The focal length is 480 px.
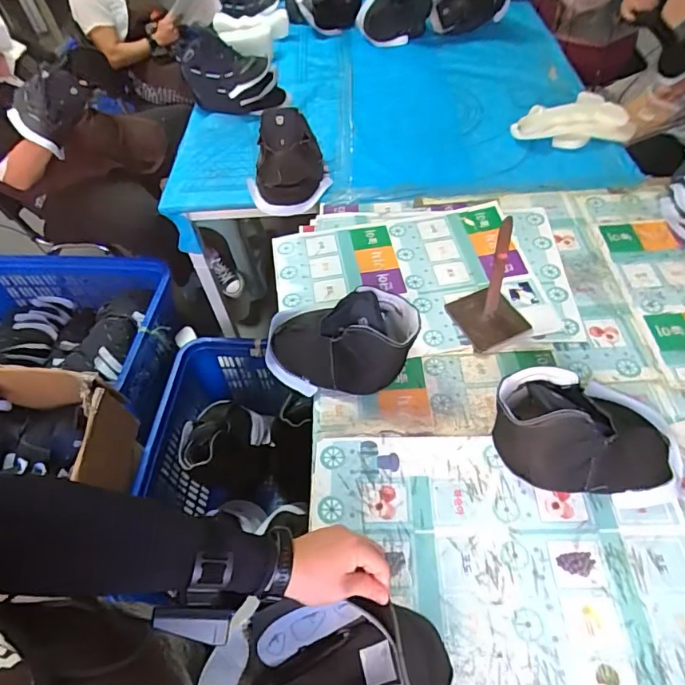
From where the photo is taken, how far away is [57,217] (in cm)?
158.4

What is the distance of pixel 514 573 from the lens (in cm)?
66.6

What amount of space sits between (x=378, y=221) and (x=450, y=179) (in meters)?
0.251

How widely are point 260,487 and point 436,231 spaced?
3.134ft

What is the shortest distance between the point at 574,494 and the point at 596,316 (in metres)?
0.387

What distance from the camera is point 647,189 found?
1.179m

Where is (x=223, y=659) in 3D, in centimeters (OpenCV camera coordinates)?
(-13.9, 37.2, 56.6)

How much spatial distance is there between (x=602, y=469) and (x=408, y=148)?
98.4cm

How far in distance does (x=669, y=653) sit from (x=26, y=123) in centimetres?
174.3

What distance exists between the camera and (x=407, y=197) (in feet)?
3.901

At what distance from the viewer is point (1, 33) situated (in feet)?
4.429

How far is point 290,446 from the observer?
147.8 centimetres

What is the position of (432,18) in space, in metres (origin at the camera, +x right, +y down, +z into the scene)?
(0.331, -1.192, 1.773)

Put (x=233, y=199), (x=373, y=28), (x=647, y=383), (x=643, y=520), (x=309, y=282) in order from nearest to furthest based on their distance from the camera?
(x=643, y=520) < (x=647, y=383) < (x=309, y=282) < (x=233, y=199) < (x=373, y=28)

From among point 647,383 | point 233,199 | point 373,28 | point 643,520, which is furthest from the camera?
point 373,28

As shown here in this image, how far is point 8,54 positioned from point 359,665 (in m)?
1.788

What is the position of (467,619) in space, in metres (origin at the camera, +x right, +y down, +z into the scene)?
(0.165, 0.365, 0.636)

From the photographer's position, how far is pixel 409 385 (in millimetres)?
868

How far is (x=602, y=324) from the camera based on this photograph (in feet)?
3.045

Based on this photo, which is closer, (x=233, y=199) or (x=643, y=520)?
(x=643, y=520)

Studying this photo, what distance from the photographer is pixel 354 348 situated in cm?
79.4

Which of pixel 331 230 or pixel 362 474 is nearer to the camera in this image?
pixel 362 474
